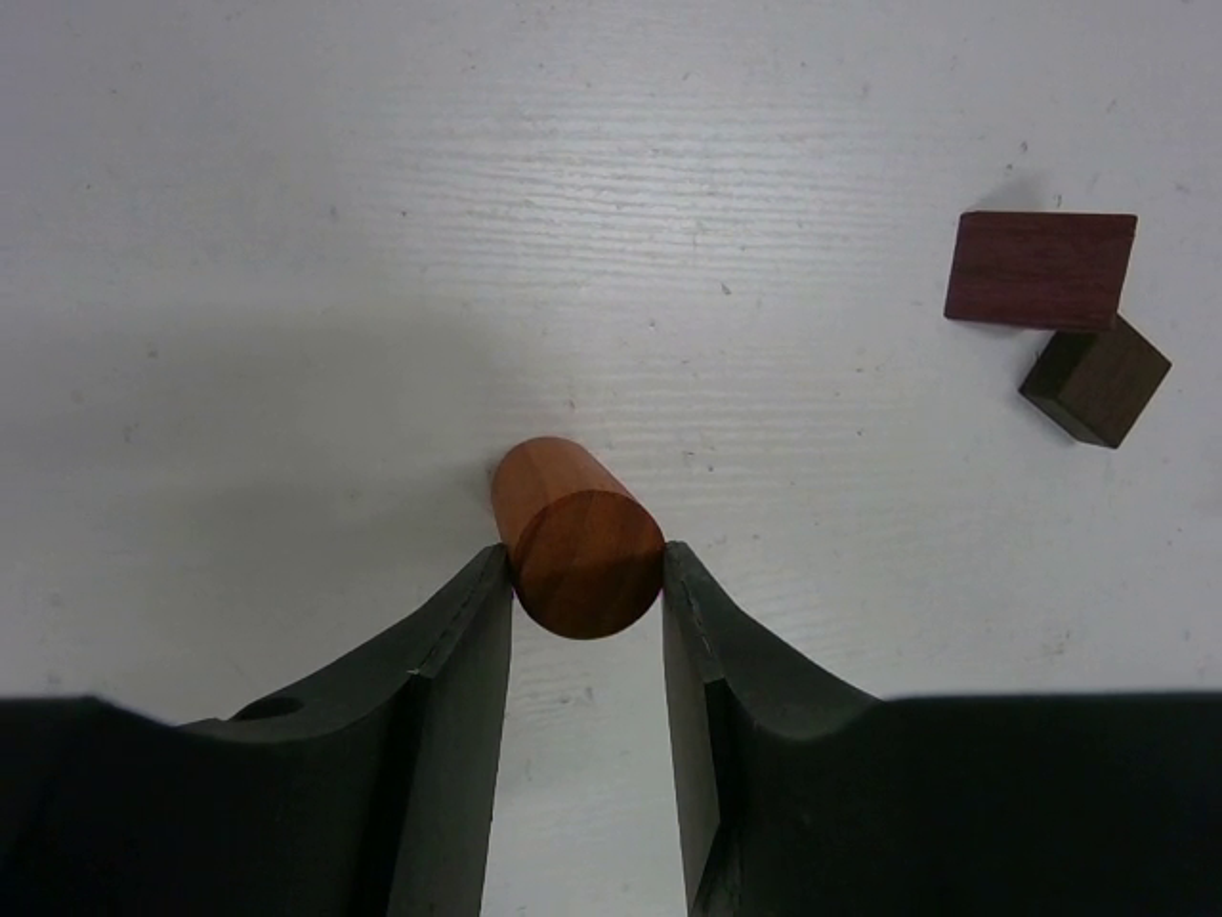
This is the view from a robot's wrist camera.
> Someone wants to drag the orange-brown cylinder to the dark brown cube-like block @ (1028, 268). Do they drag it right or left in the picture?
Right.
> Answer up or down. In the frame, which way is the orange-brown cylinder from the dark brown cube-like block @ (1028, 268)?
Down.
> If the fingers spread to 0.4 inches, is the orange-brown cylinder too wide for them?
Yes.
